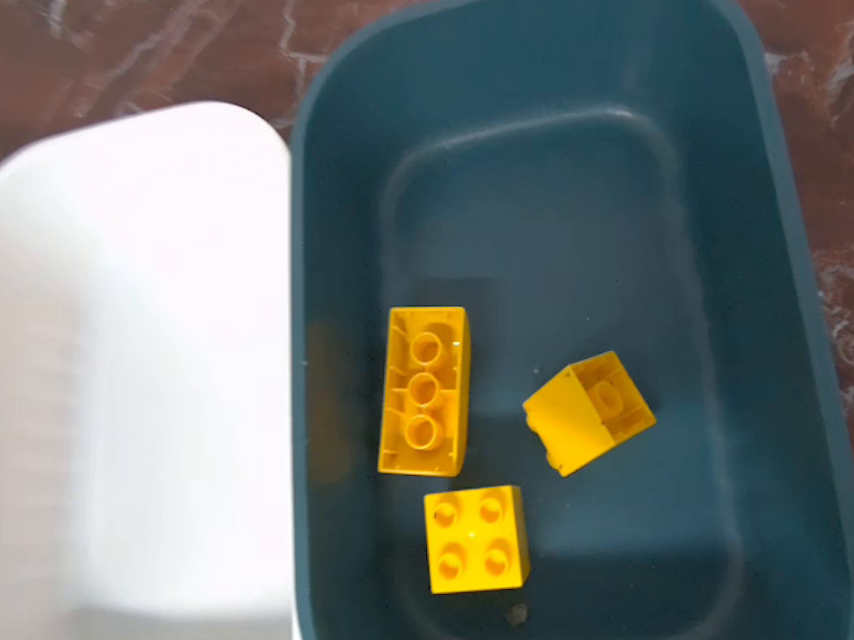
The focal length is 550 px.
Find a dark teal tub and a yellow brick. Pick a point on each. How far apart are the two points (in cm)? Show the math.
Dark teal tub: at (545, 166), depth: about 24.9 cm
Yellow brick: at (475, 526), depth: about 19.0 cm
Offset across the image: about 14.3 cm
Depth offset = 24.9 - 19.0 = 5.9 cm
Straight-line distance = sqrt(offset across the image^2 + depth offset^2) = sqrt(14.3^2 + 5.9^2) = 15.5 cm
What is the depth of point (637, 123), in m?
0.240
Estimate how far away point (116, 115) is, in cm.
32.6
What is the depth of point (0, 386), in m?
0.244
